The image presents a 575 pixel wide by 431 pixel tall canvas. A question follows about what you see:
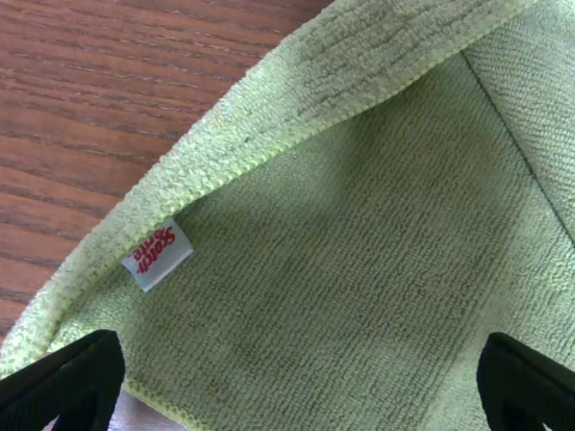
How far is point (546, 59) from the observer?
0.460ft

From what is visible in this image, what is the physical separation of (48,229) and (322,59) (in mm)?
102

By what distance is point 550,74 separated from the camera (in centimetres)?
13.9

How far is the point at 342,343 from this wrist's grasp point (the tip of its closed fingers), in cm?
3.7

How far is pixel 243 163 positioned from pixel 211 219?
30 millimetres

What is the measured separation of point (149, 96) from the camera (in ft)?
0.447

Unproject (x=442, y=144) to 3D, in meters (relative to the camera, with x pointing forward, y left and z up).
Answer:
(0.140, -0.056, 0.026)

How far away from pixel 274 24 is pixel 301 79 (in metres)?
0.045

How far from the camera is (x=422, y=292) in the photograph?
0.132 m

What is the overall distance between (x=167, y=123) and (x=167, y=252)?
0.044 meters

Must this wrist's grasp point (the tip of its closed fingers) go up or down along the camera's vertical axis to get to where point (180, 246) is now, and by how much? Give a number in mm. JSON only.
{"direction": "up", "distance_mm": 24}

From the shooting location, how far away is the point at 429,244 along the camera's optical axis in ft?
0.440

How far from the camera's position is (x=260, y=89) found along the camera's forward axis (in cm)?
11.1

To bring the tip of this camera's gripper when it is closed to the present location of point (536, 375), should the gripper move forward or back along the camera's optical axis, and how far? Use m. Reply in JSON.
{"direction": "back", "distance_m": 0.023}

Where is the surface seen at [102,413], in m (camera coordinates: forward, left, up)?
(0.089, 0.042, -0.045)

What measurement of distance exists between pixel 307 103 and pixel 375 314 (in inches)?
2.82

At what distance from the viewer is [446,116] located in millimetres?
141

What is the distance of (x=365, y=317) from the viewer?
0.424ft

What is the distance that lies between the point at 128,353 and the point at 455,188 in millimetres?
122

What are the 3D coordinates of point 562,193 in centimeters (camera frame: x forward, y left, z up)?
(13.4, -9.7, 0.8)

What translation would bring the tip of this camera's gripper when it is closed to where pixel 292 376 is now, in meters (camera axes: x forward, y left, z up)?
(0.029, 0.000, -0.018)

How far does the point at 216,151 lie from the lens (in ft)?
0.354
